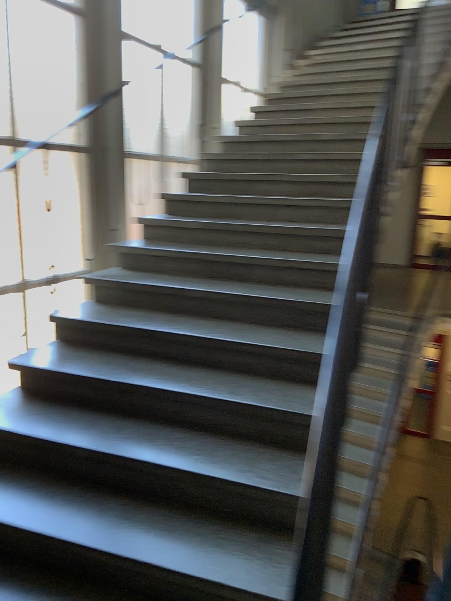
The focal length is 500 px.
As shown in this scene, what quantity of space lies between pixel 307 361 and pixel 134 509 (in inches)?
37.7

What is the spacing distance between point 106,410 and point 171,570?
2.89 ft

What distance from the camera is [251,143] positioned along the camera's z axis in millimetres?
4277

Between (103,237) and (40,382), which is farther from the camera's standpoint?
(103,237)

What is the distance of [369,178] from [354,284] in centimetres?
113

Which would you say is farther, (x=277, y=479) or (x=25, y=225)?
(x=25, y=225)

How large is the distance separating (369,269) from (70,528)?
1619 mm

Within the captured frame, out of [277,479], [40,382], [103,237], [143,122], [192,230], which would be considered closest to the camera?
[277,479]

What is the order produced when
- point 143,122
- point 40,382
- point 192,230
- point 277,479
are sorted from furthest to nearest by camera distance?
point 143,122 > point 192,230 > point 40,382 > point 277,479

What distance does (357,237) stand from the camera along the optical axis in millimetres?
2438

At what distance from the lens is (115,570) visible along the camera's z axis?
1.68m

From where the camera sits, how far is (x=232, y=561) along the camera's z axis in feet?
5.26

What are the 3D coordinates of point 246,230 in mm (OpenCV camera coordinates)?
(142, -410, 3207)

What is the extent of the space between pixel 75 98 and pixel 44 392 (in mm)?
2111

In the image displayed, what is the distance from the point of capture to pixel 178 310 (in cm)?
275

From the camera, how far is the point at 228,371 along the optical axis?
7.73 ft

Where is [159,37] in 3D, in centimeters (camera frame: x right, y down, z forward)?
(-58, -231, 450)

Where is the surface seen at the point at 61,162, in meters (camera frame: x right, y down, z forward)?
(-1.05, -0.85, 3.20)

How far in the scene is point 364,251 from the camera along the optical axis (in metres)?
2.34

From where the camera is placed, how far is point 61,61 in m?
3.41

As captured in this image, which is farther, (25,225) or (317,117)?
(317,117)

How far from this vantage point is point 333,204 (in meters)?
3.21

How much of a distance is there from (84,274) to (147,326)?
615mm
